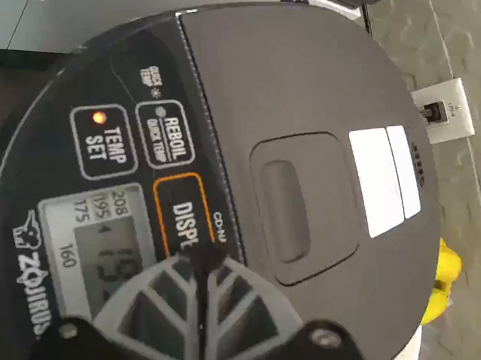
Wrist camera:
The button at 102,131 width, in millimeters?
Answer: 17 mm
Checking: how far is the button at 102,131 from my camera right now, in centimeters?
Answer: 10.8 cm
